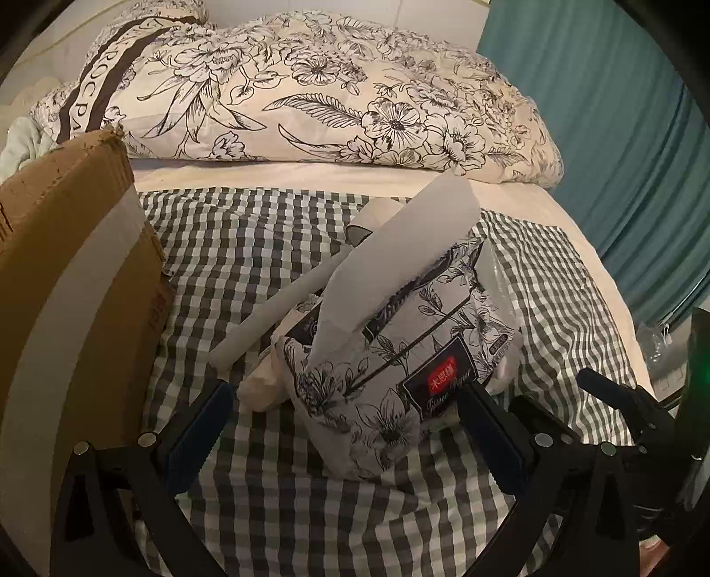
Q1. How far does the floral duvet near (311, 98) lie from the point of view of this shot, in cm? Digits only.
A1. 28.9

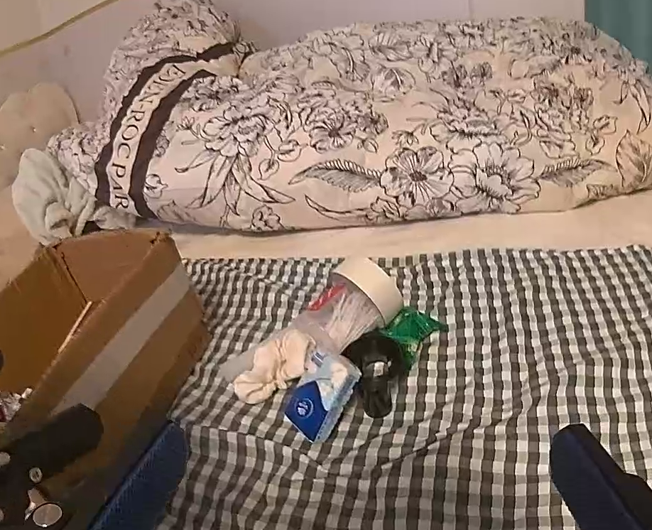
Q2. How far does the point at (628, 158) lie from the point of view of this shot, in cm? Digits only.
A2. 55.1

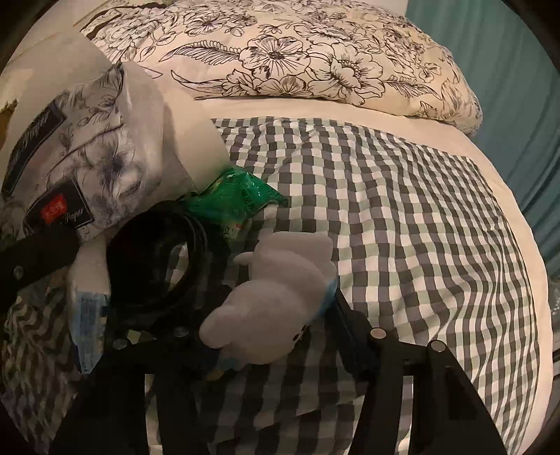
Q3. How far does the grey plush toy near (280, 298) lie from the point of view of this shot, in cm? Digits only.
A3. 8.1

